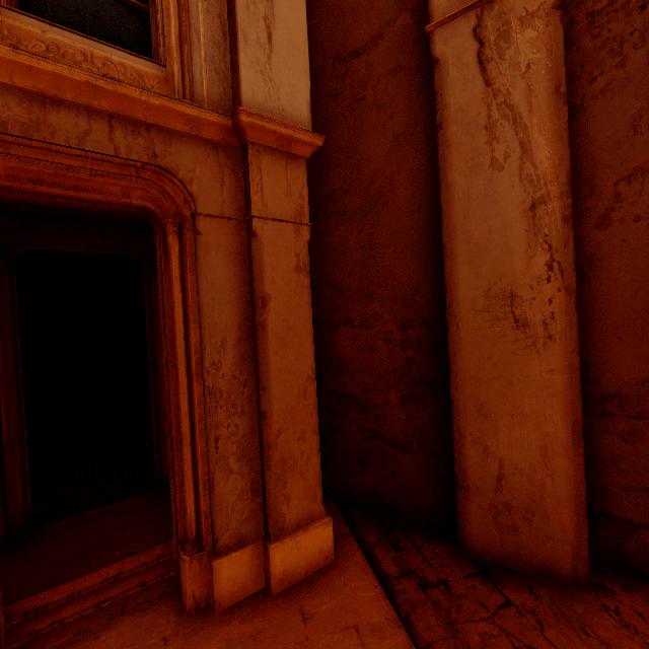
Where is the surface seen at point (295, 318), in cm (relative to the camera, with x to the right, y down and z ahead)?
(-31, -6, 343)

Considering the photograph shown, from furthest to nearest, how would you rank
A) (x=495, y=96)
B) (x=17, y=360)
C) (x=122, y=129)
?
(x=17, y=360), (x=495, y=96), (x=122, y=129)

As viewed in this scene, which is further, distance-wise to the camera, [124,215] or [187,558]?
[124,215]

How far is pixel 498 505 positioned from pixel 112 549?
434 centimetres

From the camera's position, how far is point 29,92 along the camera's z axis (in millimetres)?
2369

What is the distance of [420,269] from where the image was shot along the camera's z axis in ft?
13.2

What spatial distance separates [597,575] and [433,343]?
8.94 feet

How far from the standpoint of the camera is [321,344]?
4770mm

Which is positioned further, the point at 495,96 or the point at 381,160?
the point at 381,160

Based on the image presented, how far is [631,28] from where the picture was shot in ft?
9.87

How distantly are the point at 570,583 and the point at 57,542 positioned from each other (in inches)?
222

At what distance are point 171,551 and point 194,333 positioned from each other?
257 cm

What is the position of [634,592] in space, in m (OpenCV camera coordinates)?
(2.84, 2.46, 2.97)

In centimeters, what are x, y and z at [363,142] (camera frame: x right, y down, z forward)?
(52, -243, 434)

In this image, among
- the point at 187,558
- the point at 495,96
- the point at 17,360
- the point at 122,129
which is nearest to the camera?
the point at 122,129

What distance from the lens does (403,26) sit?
13.2 ft

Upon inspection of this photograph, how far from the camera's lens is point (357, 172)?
14.4 ft

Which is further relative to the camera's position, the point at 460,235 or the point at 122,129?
the point at 460,235

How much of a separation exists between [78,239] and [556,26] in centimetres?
592

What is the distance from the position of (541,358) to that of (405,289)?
65.1 inches

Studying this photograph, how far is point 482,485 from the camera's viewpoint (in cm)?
345

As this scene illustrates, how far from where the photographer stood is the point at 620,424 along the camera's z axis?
10.3ft

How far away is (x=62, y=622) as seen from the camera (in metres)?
2.94
